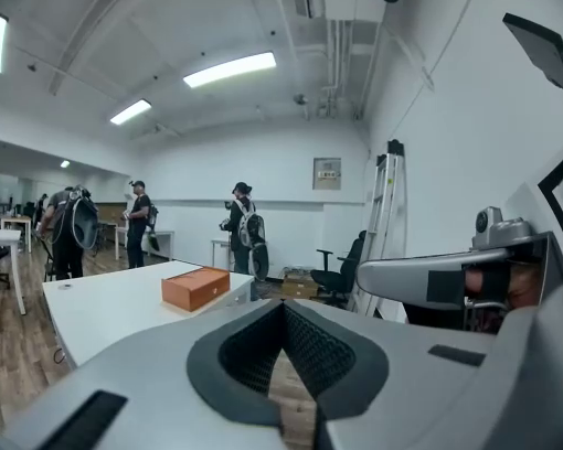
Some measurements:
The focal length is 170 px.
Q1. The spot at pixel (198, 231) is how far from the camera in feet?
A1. 10.8

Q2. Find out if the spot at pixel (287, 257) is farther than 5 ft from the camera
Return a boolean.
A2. True

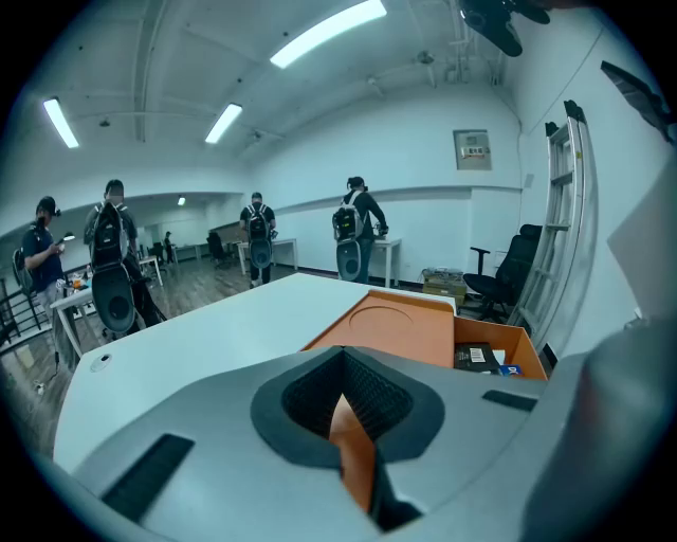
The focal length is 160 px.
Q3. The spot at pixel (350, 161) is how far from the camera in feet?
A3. 7.5

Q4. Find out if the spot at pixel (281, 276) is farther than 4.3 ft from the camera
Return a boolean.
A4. True

